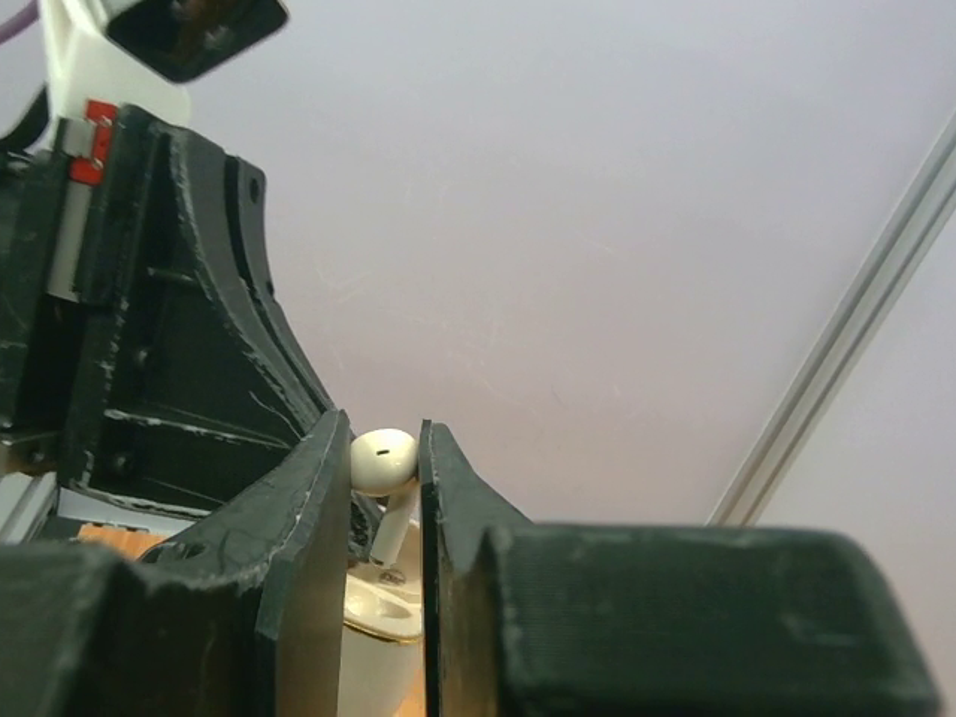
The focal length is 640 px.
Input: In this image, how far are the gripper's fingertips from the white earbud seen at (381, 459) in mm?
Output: 12 millimeters
